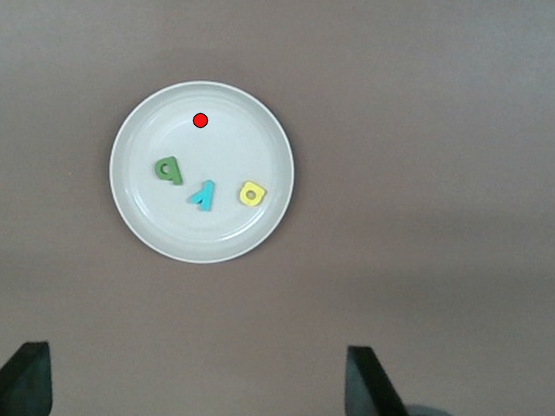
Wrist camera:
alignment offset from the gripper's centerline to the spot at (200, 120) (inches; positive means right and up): (-0.9, +2.9)
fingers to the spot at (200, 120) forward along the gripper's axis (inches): 15.9
